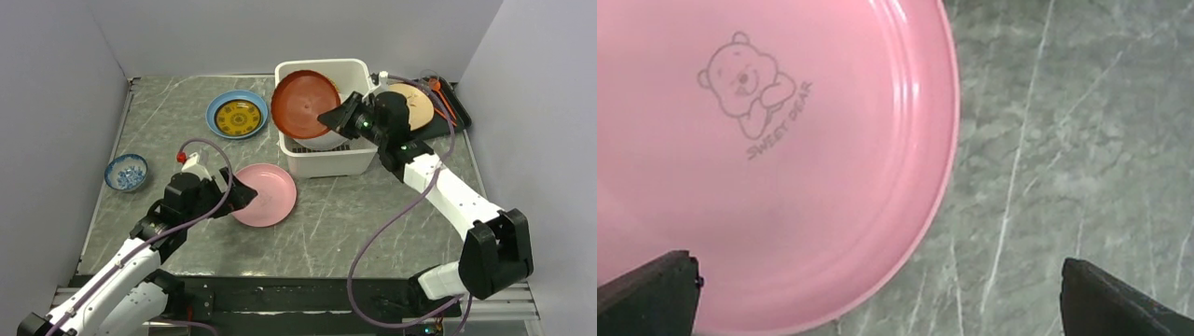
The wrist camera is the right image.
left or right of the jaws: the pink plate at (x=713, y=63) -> left
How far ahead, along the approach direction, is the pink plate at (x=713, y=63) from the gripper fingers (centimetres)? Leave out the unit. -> 12.3
